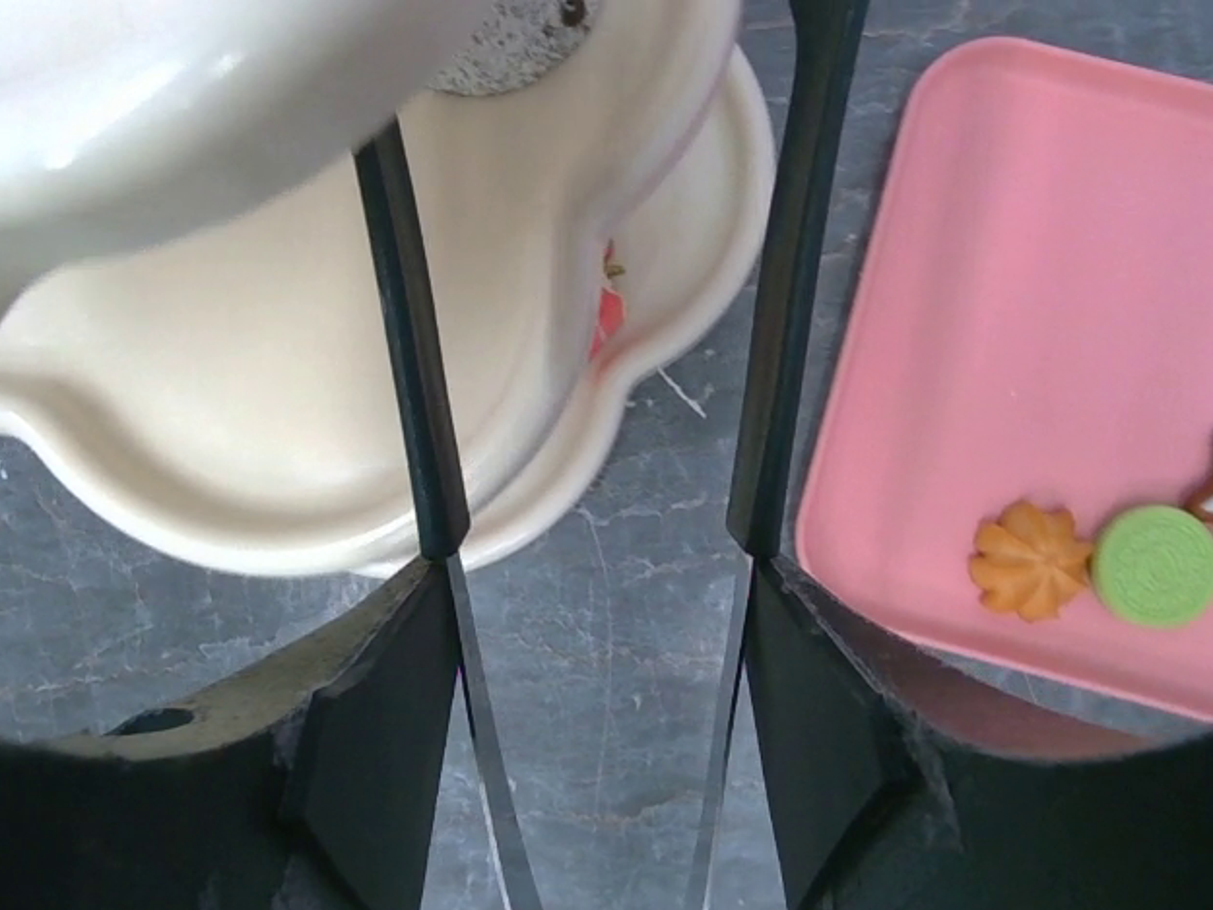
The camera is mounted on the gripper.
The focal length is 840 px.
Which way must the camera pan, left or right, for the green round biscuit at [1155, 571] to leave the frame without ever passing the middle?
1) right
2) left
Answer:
2) left
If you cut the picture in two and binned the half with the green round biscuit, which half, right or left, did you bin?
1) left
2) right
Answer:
2) right
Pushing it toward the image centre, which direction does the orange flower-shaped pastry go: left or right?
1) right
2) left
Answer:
2) left
